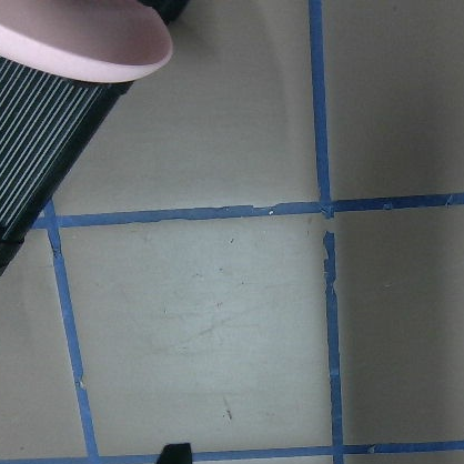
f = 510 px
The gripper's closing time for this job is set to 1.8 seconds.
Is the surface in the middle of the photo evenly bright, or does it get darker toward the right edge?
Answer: Darker toward the right edge
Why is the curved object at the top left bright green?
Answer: It isn't green; it's pale pink
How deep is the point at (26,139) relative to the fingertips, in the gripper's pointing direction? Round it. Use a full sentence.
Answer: Moving straight along its axis, the tool tip reaches the level of the point at (26,139) after 26 centimeters.
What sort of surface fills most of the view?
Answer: A flat, scuffed, greyish surface
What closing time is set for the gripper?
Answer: 1.8 seconds
